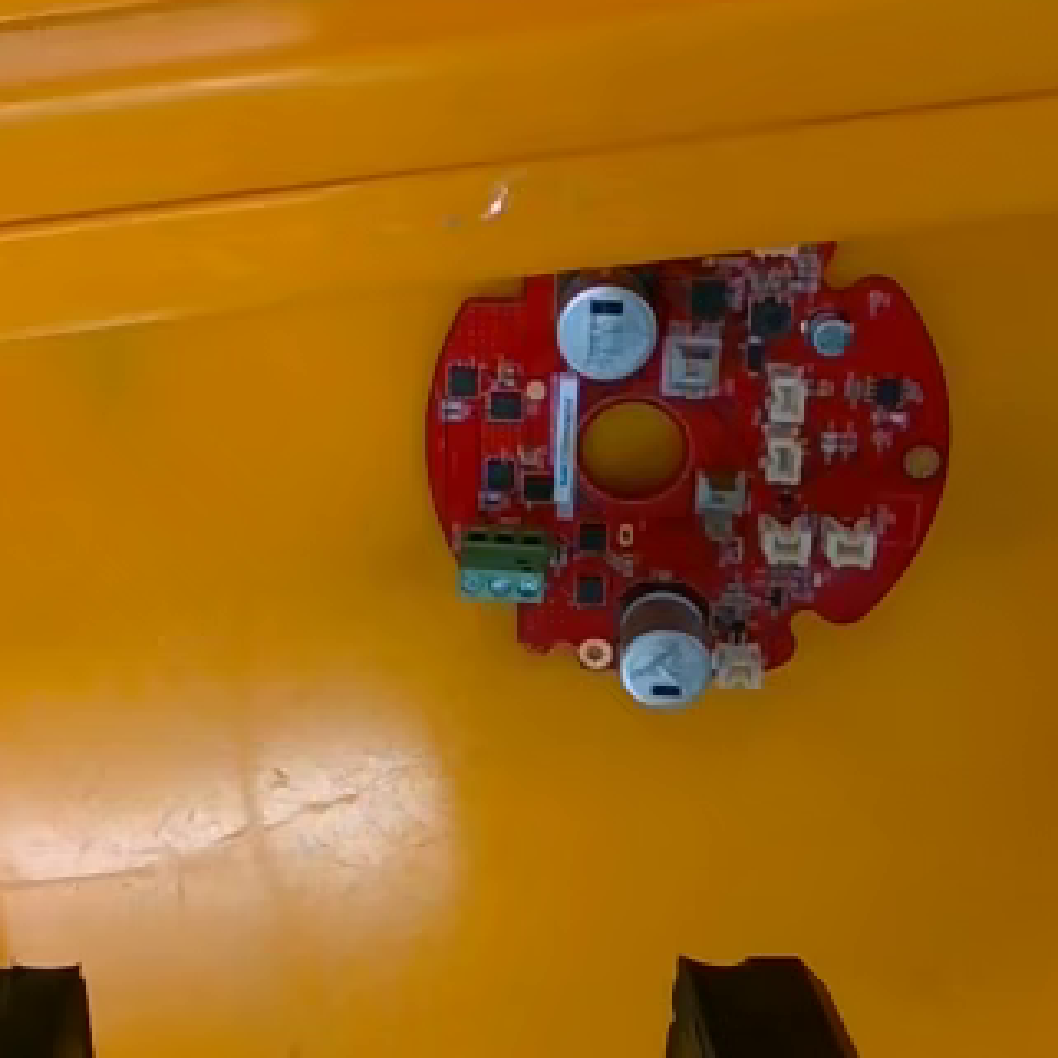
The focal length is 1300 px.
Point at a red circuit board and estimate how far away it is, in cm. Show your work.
Pixel: (875, 443)
Edges: (435, 499), (946, 440)
Size in pixels = √((946 - 435)² + (499 - 440)²) = 514 px
Actual size ≈ 9.1 cm
Depth = focal length × actual size / size in pixels = 1300 × 9.1 / 514 = 23.0 cm
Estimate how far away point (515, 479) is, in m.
0.24
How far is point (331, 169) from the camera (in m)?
0.16
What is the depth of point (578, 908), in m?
0.28
